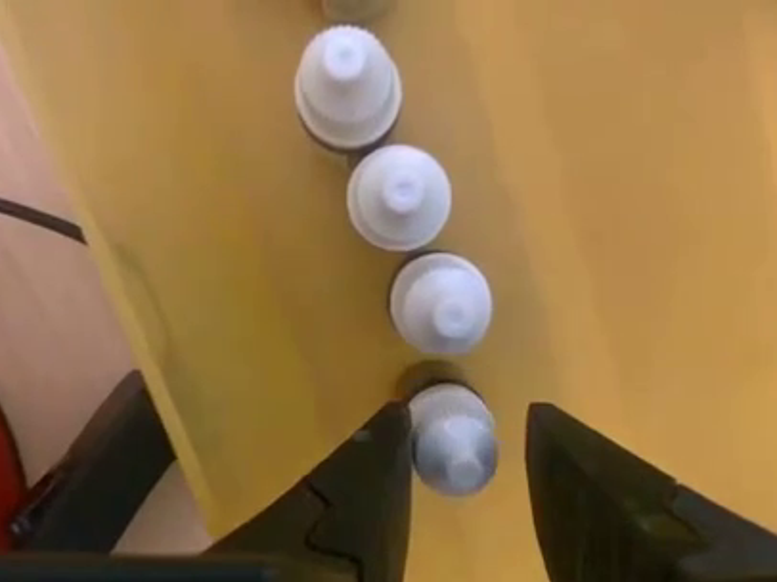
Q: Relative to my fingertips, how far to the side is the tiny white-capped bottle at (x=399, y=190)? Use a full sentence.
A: Centering the tool tip on the tiny white-capped bottle at (x=399, y=190) calls for a sideways translation of 11 mm left.
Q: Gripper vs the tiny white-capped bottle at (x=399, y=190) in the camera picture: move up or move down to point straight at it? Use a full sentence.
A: For the fingers to point right at the tiny white-capped bottle at (x=399, y=190), the wrist-cam view says move up.
